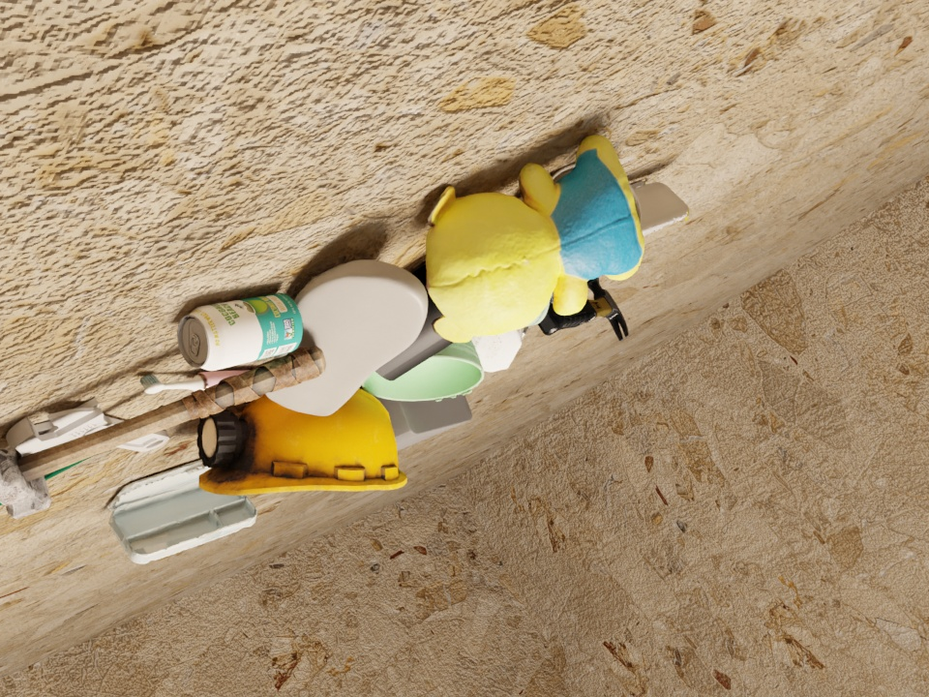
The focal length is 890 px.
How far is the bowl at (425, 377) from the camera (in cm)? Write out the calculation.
Edge pixels: (363, 388), (474, 347)
Real span parallel to the image plane ≈ 14.4 cm
Span in pixels = √((474 − 363)² + (388 − 347)²) = 118 px
Distance = focal length × real span / span in pixels = 890 × 14.4 / 118 = 108.6 cm
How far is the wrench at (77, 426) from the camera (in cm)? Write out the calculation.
Edge pixels: (5, 439), (167, 435)
Real span parallel to the image plane ≈ 16.5 cm
Span in pixels = √((167 − 5)² + (439 − 435)²) = 162 px
Distance = focal length × real span / span in pixels = 890 × 16.5 / 162 = 90.6 cm
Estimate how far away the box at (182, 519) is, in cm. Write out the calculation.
Edge pixels: (120, 541), (246, 497)
Real span parallel to the image plane ≈ 18.7 cm
Span in pixels = √((246 − 120)² + (541 − 497)²) = 133 px
Distance = focal length × real span / span in pixels = 890 × 18.7 / 133 = 125.1 cm
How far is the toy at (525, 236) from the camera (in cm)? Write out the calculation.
Edge pixels: (425, 284), (637, 208)
Real span parallel to the image plane ≈ 20.3 cm
Span in pixels = √((637 − 425)² + (284 − 208)²) = 225 px
Distance = focal length × real span / span in pixels = 890 × 20.3 / 225 = 80.3 cm
